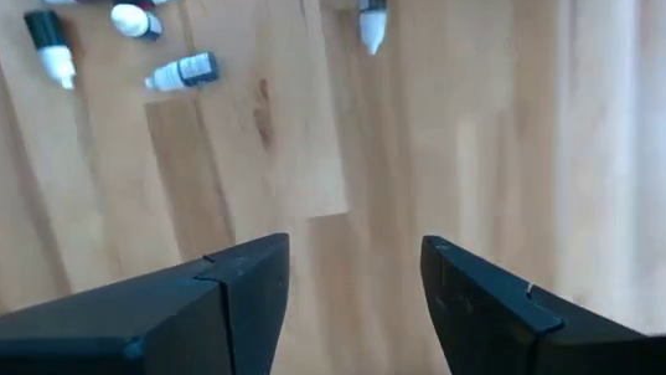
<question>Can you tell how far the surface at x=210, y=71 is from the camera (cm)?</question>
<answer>26.1 cm</answer>
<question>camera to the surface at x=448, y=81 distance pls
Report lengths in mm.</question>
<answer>291 mm</answer>
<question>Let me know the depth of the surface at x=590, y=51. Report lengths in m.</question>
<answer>0.294 m</answer>
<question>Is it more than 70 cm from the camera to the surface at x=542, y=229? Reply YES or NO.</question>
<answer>NO</answer>
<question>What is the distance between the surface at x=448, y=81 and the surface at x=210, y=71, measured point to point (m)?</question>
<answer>0.166 m</answer>
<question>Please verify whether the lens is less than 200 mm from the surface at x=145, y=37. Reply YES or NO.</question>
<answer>NO</answer>
